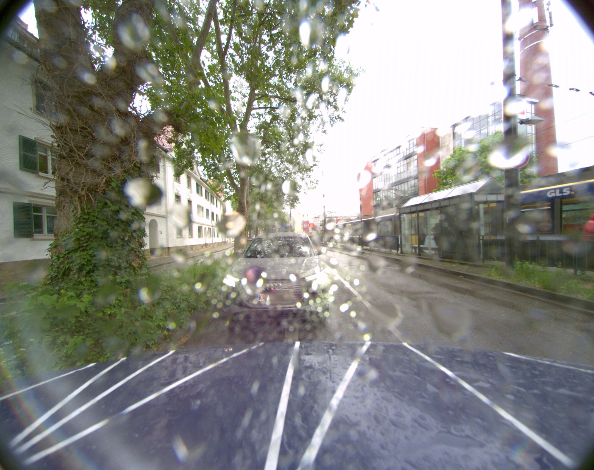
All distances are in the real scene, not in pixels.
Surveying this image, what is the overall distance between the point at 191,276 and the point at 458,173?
1218 inches

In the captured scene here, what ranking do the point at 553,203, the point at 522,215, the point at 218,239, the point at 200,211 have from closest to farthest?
1. the point at 553,203
2. the point at 522,215
3. the point at 200,211
4. the point at 218,239

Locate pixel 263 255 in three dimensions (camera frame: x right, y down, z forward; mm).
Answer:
(-924, 477, 5630)

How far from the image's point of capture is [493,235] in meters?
9.25

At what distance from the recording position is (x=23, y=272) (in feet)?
29.4

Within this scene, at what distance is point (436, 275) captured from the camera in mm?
7754

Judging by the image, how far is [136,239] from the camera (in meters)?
3.55

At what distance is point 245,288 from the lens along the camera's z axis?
3.16 m

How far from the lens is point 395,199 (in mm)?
39503

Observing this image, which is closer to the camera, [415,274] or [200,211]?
[415,274]

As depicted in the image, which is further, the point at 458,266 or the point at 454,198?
the point at 454,198

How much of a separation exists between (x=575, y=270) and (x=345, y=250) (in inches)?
570

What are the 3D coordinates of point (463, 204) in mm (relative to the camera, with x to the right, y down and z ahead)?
(6299, -1229, 7926)

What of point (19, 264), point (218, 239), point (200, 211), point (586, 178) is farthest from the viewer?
point (218, 239)

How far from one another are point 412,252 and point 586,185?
6.32m

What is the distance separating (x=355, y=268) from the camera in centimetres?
968

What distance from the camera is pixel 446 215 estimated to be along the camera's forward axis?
8739mm

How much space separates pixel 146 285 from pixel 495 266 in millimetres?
10391

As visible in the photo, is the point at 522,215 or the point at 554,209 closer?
the point at 554,209

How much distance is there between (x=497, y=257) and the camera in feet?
22.6

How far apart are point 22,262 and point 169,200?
40.3 feet

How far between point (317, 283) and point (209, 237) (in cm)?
3351

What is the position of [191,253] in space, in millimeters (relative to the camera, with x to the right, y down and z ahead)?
(-12217, 1844, 23855)
